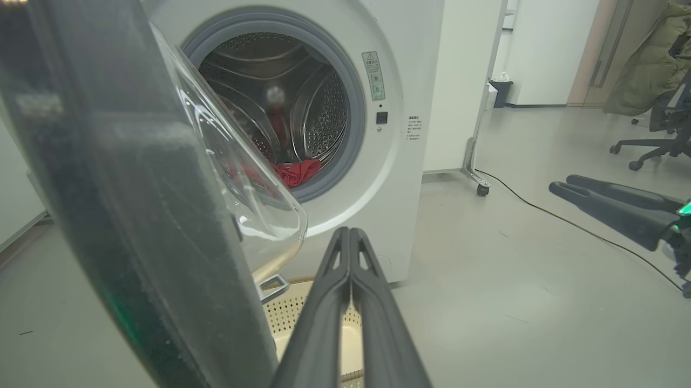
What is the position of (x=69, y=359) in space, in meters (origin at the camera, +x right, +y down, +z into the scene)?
(-0.612, 0.329, 0.543)

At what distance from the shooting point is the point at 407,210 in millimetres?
590

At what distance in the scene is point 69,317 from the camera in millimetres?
635

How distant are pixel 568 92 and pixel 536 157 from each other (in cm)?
225.4

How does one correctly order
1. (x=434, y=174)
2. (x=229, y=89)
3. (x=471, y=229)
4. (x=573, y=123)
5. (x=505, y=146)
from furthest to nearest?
(x=573, y=123)
(x=505, y=146)
(x=434, y=174)
(x=471, y=229)
(x=229, y=89)

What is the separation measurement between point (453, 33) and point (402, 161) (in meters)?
0.78

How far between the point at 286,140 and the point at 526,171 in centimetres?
139.5

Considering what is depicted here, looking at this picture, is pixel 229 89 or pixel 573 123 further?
pixel 573 123

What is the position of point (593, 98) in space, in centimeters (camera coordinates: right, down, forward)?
(306.3, -139.4, 309.2)

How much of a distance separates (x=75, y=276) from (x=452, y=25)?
1516mm

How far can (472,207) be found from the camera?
113.2 centimetres

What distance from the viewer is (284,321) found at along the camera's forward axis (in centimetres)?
59.4

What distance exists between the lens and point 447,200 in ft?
3.88

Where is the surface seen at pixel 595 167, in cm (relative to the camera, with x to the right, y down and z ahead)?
(151.6, -26.0, 153.2)

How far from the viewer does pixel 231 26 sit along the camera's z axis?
1.208 feet

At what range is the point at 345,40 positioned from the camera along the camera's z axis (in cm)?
40.7

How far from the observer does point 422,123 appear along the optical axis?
0.49m

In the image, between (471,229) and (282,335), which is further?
(471,229)

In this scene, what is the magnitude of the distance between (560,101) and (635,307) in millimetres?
3425

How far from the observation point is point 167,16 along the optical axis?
345mm

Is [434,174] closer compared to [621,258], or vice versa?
[621,258]

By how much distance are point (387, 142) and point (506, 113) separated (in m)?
3.21

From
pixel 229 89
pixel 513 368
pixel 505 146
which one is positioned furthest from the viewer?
pixel 505 146
